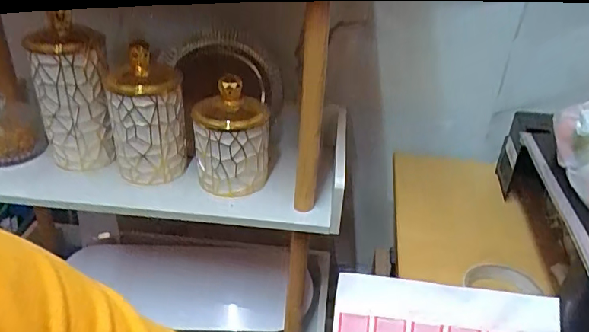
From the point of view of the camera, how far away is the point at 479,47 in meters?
0.808

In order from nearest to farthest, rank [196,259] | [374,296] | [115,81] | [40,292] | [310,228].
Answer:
[40,292] < [374,296] < [310,228] < [115,81] < [196,259]

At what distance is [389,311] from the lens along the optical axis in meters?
0.481

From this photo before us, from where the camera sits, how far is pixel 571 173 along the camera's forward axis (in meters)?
0.528

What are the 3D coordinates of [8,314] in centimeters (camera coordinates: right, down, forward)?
(-10.5, 5.4, 18.3)

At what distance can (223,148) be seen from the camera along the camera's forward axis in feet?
2.294

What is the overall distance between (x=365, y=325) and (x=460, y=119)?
23.28 inches

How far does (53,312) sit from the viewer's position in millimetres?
199

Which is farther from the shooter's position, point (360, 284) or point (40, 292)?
point (360, 284)

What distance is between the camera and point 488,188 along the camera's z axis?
2.594ft

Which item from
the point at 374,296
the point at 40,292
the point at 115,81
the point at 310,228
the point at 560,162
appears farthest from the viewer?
the point at 115,81

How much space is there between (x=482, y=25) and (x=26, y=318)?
0.767 m

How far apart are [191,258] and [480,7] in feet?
2.196

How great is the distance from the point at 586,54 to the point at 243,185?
70.4 cm

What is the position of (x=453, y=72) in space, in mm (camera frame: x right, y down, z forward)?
(261, -154, 826)

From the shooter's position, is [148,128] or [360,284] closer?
[360,284]

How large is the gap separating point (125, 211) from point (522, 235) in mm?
565

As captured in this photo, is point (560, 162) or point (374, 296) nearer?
point (374, 296)

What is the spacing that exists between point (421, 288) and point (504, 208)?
318 millimetres

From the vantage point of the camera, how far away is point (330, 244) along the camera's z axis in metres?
1.126

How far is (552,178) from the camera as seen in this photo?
1.967 ft

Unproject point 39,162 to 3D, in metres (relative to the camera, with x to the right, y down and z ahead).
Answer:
(-0.402, -0.005, 0.790)

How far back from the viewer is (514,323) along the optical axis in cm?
47.4
